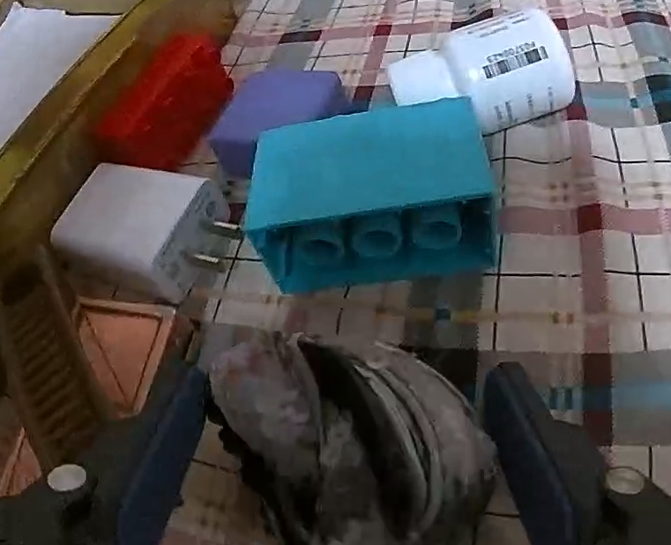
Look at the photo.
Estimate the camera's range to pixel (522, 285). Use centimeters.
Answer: ~14.0cm
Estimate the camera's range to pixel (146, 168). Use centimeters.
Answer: ~17.5cm
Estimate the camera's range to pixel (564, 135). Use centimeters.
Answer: ~16.4cm
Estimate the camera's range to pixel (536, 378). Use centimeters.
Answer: ~12.5cm
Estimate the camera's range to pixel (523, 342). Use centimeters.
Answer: ~13.1cm
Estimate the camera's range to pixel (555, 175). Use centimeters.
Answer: ~15.7cm
